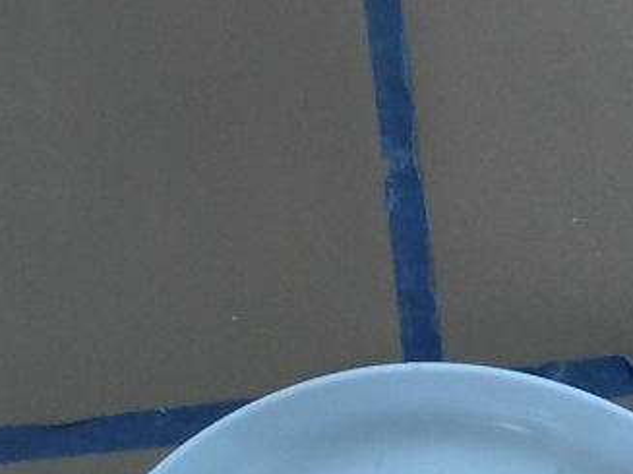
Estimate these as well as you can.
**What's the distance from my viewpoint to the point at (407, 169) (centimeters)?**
about 22.7 centimeters

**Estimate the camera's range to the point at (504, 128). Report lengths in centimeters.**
about 22.3 centimeters

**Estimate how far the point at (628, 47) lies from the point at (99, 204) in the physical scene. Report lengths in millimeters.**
about 144 millimeters

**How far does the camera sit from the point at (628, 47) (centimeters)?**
about 21.9 centimeters

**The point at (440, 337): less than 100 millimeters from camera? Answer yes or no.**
no

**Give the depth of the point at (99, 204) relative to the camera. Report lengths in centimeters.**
about 25.2 centimeters

